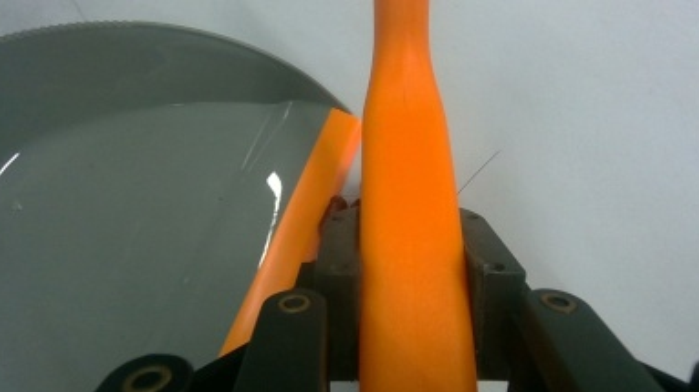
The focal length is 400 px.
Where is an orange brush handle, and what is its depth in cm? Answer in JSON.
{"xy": [417, 374], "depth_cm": 7.4}
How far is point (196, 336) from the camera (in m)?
0.140
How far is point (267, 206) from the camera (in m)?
0.163
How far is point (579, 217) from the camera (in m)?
0.163
